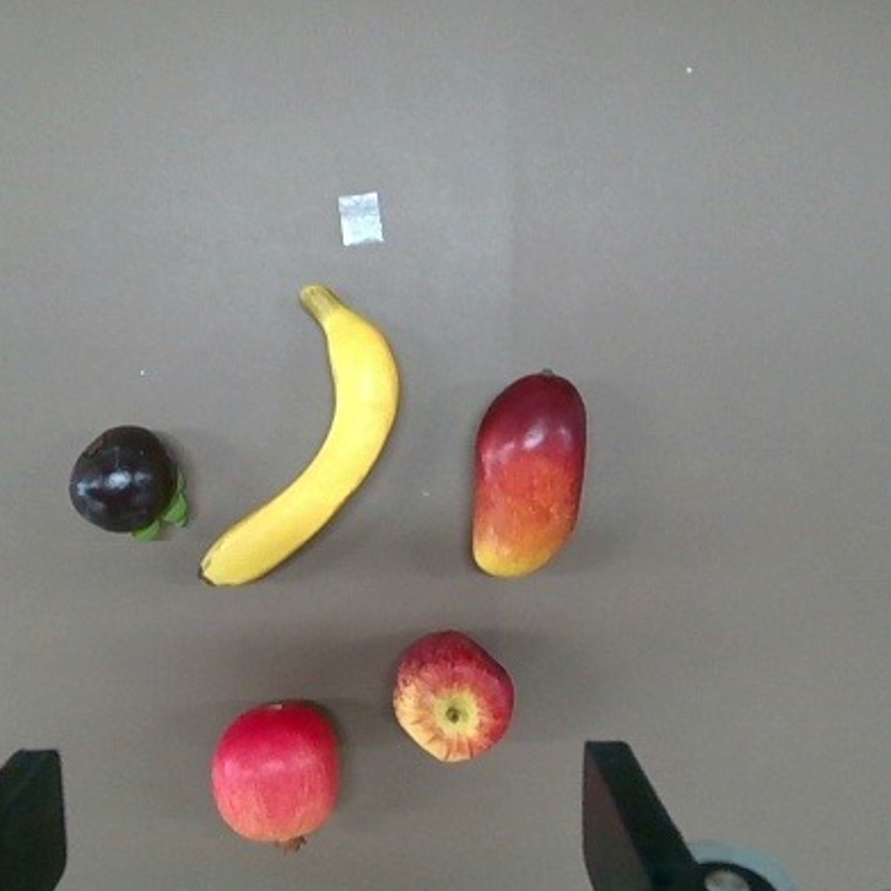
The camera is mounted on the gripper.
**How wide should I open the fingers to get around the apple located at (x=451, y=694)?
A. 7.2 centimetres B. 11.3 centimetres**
A.

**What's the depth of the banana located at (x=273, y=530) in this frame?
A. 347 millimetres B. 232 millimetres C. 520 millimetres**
C.

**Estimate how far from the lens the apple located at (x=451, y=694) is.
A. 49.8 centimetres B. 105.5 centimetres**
A.

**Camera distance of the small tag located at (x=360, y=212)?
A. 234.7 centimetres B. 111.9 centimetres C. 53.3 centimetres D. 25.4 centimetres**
C.

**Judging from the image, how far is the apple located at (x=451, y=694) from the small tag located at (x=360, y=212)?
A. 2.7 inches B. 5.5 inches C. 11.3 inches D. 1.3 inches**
C.

